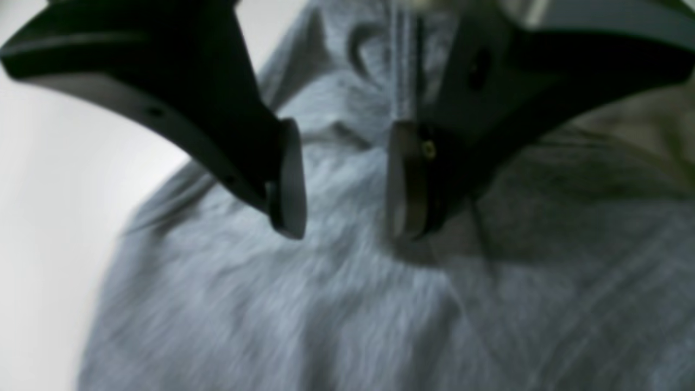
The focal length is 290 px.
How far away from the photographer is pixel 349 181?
0.159 metres

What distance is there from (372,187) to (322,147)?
0.038 meters

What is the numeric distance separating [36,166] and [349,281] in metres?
0.295

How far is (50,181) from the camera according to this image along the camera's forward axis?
0.236 metres

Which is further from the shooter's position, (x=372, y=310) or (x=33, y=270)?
(x=33, y=270)

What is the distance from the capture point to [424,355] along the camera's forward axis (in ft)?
0.430

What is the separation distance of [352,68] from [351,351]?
15.1cm

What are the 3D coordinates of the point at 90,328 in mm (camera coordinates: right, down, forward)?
(-153, 79, 174)

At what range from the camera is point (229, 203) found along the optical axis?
175 millimetres

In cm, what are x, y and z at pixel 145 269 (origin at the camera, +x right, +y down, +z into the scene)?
(-11.9, 4.3, 17.4)

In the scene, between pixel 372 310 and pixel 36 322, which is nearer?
pixel 372 310

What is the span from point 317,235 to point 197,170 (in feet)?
0.288

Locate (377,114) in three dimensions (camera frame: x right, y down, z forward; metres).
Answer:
(0.016, -0.045, 0.162)

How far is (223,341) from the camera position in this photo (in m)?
0.153

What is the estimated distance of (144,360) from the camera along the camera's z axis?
16.0cm

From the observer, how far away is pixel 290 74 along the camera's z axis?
180mm

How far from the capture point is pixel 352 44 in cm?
17.0

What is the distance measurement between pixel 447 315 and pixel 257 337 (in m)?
0.094

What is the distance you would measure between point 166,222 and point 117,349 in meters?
0.074

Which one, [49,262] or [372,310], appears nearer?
[372,310]

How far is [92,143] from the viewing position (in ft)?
0.758
